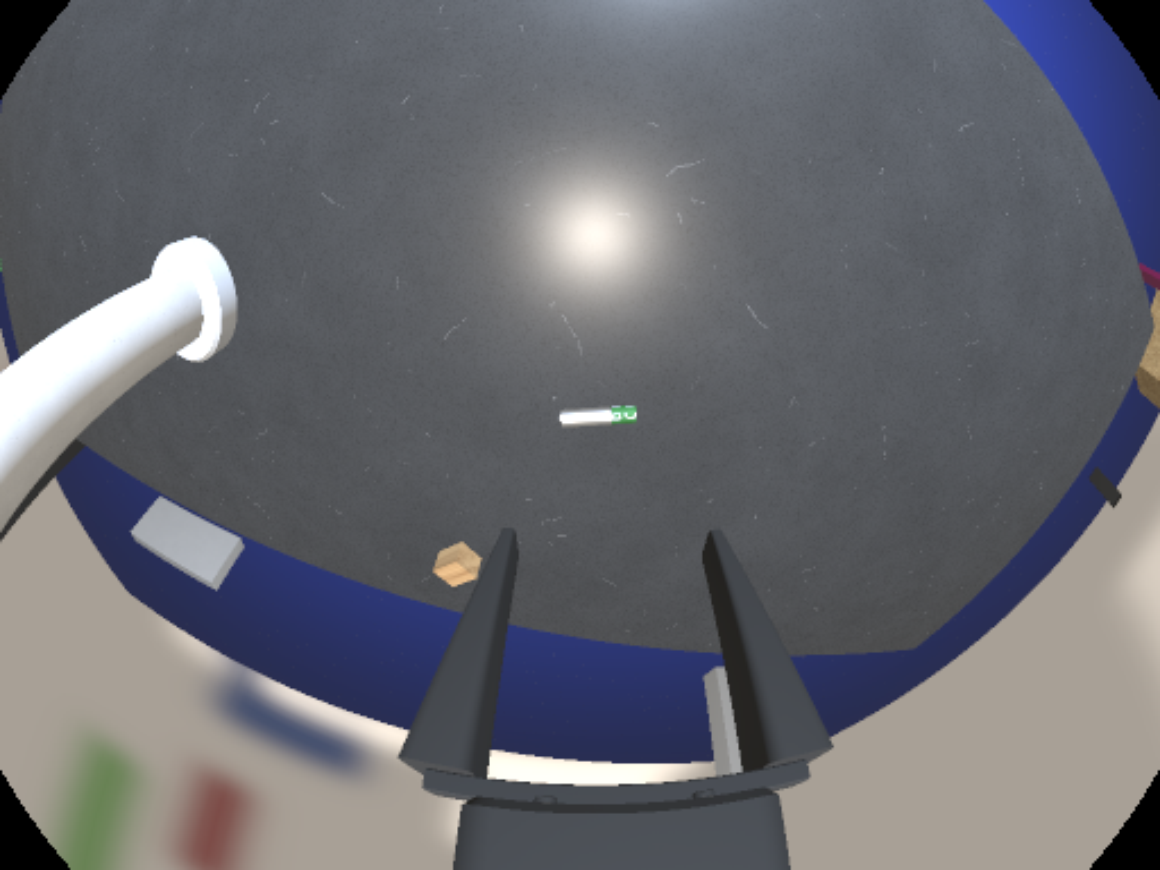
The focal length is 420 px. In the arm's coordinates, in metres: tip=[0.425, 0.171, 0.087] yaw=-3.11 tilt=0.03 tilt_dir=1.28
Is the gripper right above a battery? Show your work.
Battery: pixel (599, 415)
Going straight down, the gripper lands at: (606, 391)
Gap right in the image ≈ -0.004 m
Gap up in the image ≈ -0.011 m
Image right, in the arm's axes = (cos(yaw), sin(yaw)) = (cos(-3.11), sin(-3.11)) = (-1.000, -0.032)
Image up, in the arm's axes = (-sin(yaw), cos(yaw)) = (0.032, -1.000)
Move = gap right · image right + gap up · image up = -0.004 · (-1.000, -0.032) + (-0.011) · (0.032, -1.000) = (0.004, 0.011) m
Goal = tip + move = (0.425, 0.171) + (0.004, 0.011) = (0.429, 0.182) m
Distance to move = √(0.004² + 0.011²) = 0.012 m
Lined up (within 0.02 m)? 0.012 < 0.02, so yes
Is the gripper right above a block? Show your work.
Block: pixel (456, 565)
Going straight down, the gripper lands at: (606, 391)
Gap right in the image ≈ -0.111 m
Gap up in the image ≈ -0.142 m
Image right, in the arm's axes = (cos(yaw), sin(yaw)) = (cos(-3.11), sin(-3.11)) = (-1.000, -0.032)
Image up, in the arm's axes = (-sin(yaw), cos(yaw)) = (0.032, -1.000)
Move = gap right · image right + gap up · image up = -0.111 · (-1.000, -0.032) + (-0.142) · (0.032, -1.000) = (0.106, 0.146) m
Goal = tip + move = (0.425, 0.171) + (0.106, 0.146) = (0.531, 0.317) m
Distance to move = √(0.106² + 0.146²) = 0.180 m
Lined up (within 0.02 m)? 0.180 ≥ 0.02, so no
